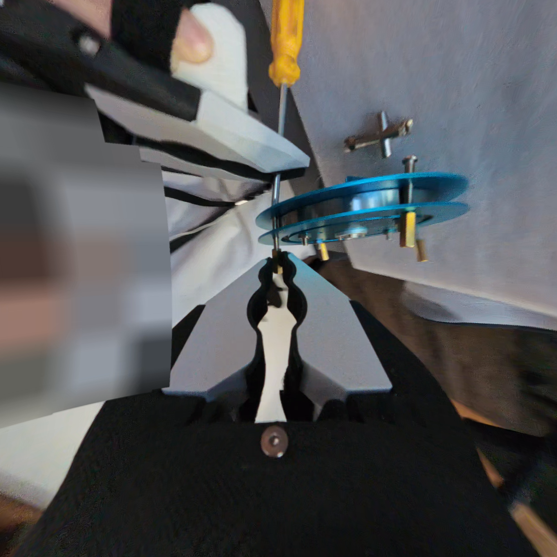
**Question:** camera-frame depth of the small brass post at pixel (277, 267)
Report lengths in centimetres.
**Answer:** 13.9

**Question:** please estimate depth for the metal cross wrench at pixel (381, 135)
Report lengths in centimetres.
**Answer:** 15.1

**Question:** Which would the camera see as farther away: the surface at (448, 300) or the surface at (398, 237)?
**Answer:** surface at (448, 300)

